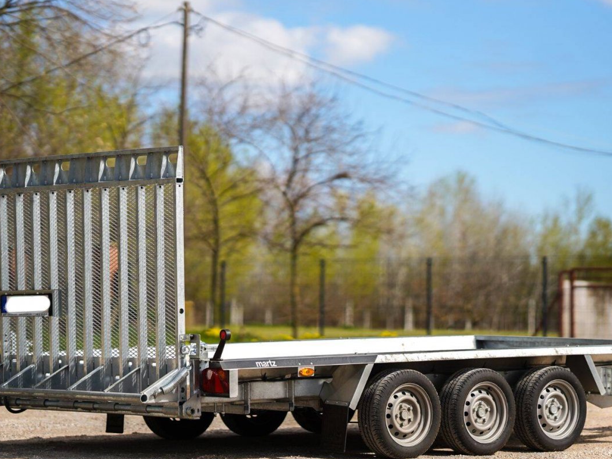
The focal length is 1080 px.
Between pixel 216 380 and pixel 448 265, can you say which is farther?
pixel 448 265

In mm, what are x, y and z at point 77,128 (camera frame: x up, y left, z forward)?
(2901, 6565, 31530)

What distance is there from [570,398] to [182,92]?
61.6 ft

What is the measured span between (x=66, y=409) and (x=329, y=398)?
7.62ft

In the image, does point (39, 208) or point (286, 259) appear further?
point (286, 259)

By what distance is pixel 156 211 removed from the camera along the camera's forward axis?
30.6 ft

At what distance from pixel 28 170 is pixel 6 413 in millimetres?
5408

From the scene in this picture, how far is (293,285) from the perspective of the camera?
3208cm

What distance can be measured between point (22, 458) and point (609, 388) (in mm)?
5965

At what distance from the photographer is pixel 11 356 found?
10.3 metres

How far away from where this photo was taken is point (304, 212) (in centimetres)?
3314

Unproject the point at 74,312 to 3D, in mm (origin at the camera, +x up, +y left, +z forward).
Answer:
(-753, 2095, 9874)

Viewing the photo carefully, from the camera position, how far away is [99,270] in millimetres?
9758

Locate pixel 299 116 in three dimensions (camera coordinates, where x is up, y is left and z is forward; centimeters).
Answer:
(357, 20, 3418)

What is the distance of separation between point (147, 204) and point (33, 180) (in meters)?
1.56

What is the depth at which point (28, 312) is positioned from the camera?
10088mm

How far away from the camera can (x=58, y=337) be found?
391 inches

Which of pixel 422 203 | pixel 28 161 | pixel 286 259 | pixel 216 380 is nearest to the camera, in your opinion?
pixel 216 380

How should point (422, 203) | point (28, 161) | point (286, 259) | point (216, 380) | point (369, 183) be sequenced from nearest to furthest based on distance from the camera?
point (216, 380)
point (28, 161)
point (369, 183)
point (286, 259)
point (422, 203)

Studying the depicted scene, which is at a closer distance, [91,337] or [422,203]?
[91,337]

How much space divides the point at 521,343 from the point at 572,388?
2.14 metres

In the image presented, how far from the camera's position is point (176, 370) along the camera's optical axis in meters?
8.96

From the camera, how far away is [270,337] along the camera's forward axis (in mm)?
29049
